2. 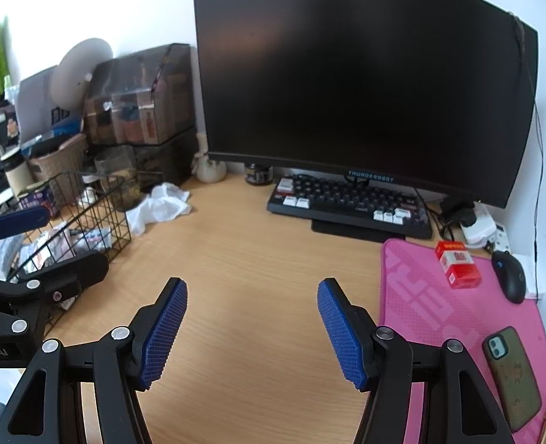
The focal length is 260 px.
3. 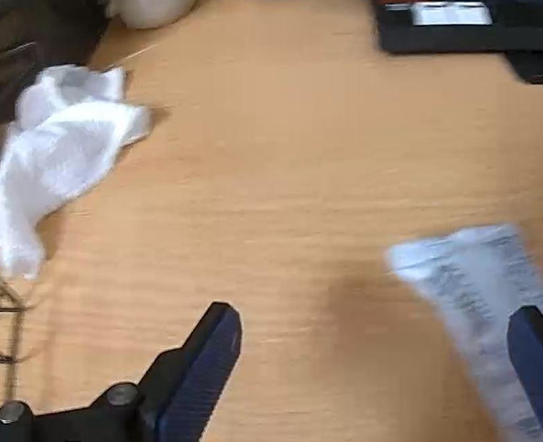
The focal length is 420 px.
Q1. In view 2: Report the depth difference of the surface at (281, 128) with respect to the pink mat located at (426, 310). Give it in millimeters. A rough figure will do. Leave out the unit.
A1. 84

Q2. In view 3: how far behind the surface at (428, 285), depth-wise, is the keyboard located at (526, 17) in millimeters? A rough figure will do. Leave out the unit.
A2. 53

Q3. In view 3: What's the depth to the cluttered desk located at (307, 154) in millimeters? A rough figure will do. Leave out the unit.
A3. 210

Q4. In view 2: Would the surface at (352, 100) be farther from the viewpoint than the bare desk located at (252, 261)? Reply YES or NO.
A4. NO

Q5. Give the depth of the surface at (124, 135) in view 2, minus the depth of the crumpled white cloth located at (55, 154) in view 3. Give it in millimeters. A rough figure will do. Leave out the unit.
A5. 248

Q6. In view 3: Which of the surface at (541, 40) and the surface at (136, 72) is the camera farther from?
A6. surface at (136, 72)

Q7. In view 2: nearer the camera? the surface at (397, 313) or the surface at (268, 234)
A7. surface at (397, 313)

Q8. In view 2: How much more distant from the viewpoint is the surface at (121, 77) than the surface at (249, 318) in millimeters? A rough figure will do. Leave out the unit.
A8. 128

